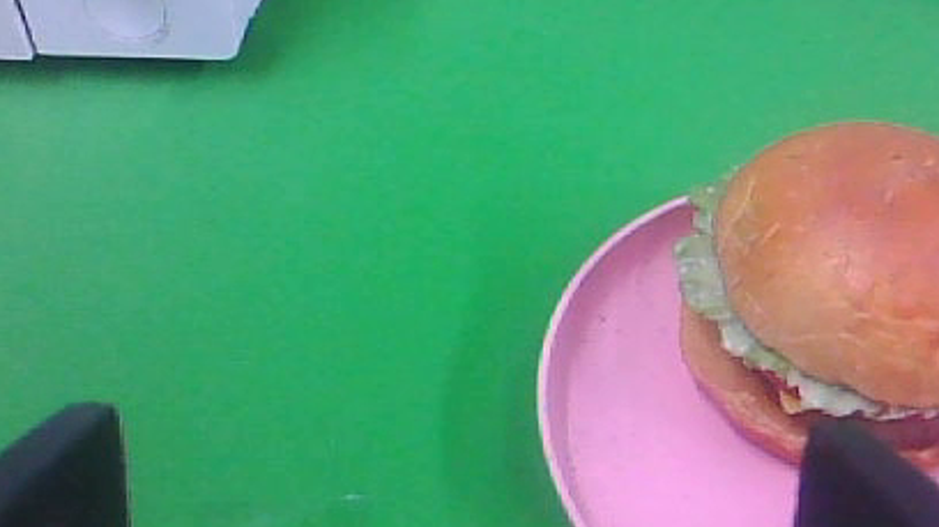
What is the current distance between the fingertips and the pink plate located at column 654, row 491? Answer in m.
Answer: Estimated at 0.273 metres.
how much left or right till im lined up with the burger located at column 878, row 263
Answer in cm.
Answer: Should be 12.5 centimetres right.
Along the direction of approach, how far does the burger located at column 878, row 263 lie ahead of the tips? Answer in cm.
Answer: Around 20.8 centimetres to go.
